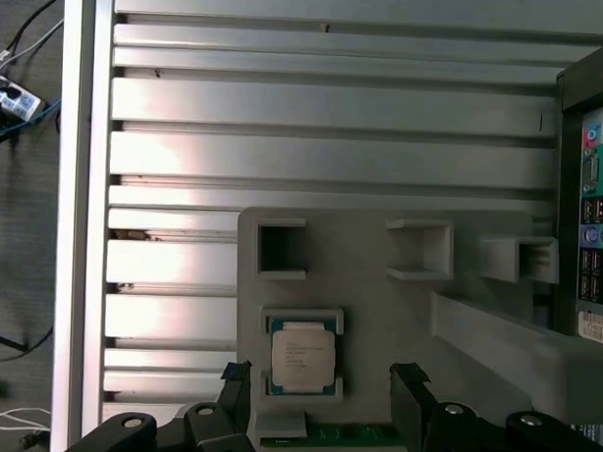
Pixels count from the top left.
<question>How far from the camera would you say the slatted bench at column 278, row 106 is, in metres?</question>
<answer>The slatted bench at column 278, row 106 has a depth from the camera of 0.285 m.</answer>
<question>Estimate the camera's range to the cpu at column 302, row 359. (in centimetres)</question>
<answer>The cpu at column 302, row 359 sits 26.3 cm from the camera.</answer>
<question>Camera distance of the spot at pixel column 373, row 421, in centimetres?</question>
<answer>The depth of the spot at pixel column 373, row 421 is 28.0 cm.</answer>
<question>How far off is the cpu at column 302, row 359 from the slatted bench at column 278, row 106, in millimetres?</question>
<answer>The segment joining the slatted bench at column 278, row 106 and the cpu at column 302, row 359 has a length of 181 mm.</answer>
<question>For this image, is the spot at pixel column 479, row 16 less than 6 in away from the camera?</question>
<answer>Nope.</answer>
